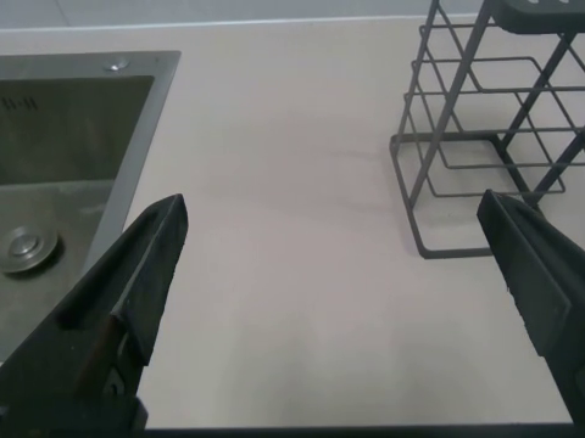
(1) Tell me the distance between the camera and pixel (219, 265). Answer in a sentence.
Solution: From where the picture was taken, pixel (219, 265) is about 333 mm away.
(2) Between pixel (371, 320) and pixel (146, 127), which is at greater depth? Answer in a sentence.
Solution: Out of pixel (371, 320) and pixel (146, 127), the one further from the camera is pixel (146, 127).
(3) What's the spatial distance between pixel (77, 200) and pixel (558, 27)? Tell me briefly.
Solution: Pixel (77, 200) and pixel (558, 27) are 651 mm apart.
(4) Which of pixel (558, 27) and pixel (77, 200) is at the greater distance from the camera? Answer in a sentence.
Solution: In terms of distance to the camera, between pixel (558, 27) and pixel (77, 200) the larger belongs to pixel (77, 200).
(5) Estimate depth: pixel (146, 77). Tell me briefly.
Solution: The distance between the lens and pixel (146, 77) is 533 mm.
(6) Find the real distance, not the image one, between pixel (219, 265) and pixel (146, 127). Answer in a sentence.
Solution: The direct distance between pixel (219, 265) and pixel (146, 127) works out to 218 mm.
